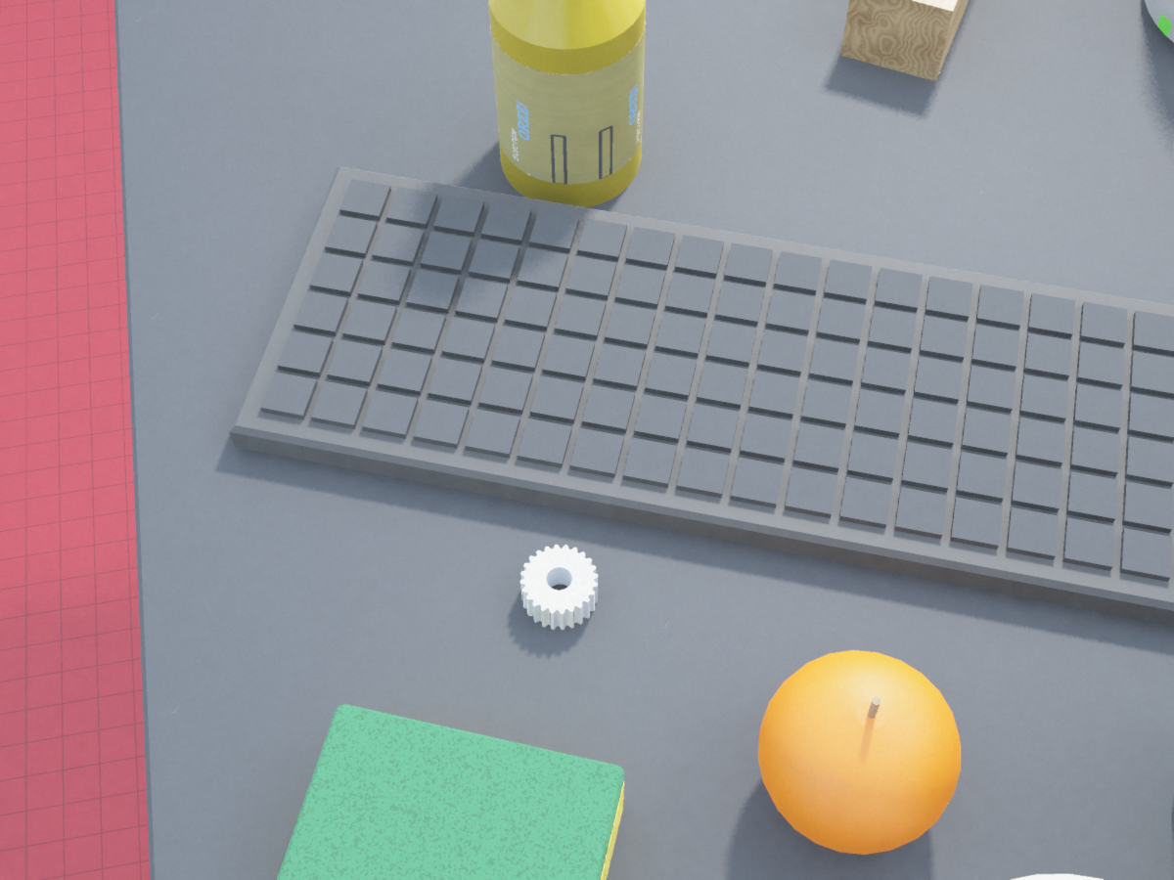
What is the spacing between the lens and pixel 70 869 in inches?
57.78

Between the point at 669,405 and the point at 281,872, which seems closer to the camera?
the point at 281,872

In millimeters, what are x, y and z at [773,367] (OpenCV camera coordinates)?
(68, -27, 589)

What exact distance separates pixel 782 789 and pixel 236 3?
43.6cm

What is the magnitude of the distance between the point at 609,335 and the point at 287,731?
18.3cm

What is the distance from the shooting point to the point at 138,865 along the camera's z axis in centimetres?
146.9

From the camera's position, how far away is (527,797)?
0.487 metres

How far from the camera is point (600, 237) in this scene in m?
0.622

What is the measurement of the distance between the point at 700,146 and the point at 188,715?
30.9 centimetres

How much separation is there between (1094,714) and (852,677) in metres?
0.104

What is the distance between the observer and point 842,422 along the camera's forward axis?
57.6 centimetres

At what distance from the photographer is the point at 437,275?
0.613m

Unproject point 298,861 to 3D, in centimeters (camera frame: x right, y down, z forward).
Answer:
(-8.5, 12.4, 47.7)

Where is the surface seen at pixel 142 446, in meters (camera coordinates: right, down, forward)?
(-0.163, 0.002, 0.593)

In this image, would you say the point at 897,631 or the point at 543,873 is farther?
the point at 897,631

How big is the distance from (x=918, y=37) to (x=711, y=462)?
0.226m

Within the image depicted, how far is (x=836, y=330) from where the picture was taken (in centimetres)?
59.7

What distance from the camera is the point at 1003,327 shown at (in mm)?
601

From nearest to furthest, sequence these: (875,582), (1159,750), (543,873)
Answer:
(543,873), (1159,750), (875,582)

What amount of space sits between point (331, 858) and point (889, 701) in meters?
0.171

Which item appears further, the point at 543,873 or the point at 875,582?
the point at 875,582

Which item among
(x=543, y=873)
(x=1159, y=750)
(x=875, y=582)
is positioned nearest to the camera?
(x=543, y=873)

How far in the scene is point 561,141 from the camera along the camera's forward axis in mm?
619
